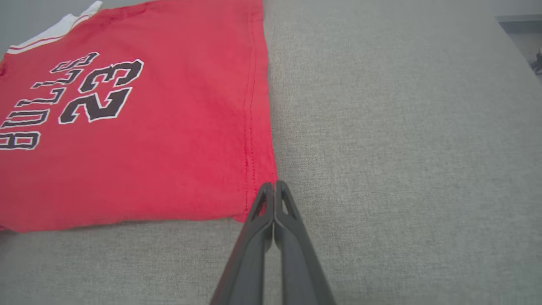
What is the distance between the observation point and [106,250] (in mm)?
154

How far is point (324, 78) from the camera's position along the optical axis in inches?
7.26

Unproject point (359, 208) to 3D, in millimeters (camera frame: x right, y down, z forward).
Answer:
(60, 27, 141)

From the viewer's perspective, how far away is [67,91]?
0.703ft

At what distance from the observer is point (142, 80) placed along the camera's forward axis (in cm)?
20.2

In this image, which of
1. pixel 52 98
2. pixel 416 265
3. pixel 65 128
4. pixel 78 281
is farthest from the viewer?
pixel 52 98

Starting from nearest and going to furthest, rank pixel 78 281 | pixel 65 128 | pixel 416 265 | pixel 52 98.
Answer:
pixel 416 265 < pixel 78 281 < pixel 65 128 < pixel 52 98

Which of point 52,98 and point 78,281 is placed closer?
point 78,281

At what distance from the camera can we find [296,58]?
0.651ft

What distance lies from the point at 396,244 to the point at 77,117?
0.953 ft

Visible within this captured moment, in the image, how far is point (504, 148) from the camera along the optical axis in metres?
0.145

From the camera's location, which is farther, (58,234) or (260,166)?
(58,234)

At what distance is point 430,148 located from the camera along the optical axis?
0.492 ft

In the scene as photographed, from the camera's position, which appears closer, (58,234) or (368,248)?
(368,248)

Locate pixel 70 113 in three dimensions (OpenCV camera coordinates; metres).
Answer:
(-0.198, -0.054, 0.199)

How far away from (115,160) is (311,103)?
0.555 ft

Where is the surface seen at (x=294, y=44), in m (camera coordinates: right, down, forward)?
(0.024, -0.124, 0.207)

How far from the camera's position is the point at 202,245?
0.475ft

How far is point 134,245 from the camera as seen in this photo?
0.497 feet

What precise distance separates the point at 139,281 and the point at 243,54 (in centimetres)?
20.7

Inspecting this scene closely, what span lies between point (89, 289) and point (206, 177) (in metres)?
0.120

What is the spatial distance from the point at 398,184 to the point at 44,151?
0.301 m
